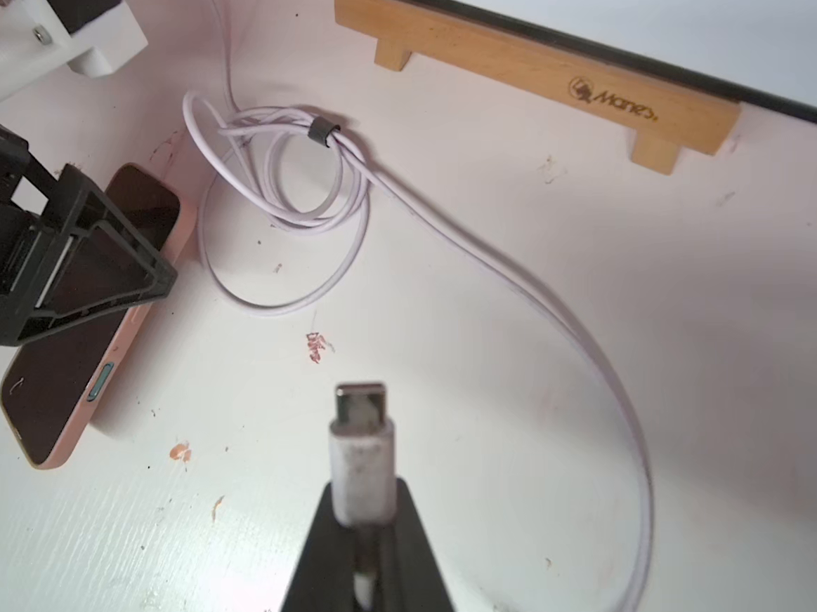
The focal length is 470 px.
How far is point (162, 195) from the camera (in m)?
0.266
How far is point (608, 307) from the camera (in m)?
0.225
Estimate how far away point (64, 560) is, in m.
0.258
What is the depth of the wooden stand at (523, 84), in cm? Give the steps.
Real size ≈ 16.2 cm
Opposite edges: (376, 39), (723, 145)
Apparent size = √((723 − 376)² + (145 − 39)²) = 363 px
Distance from the camera = focal length × real size ÷ apparent size = 470 × 16.2 ÷ 363 = 21.0 cm
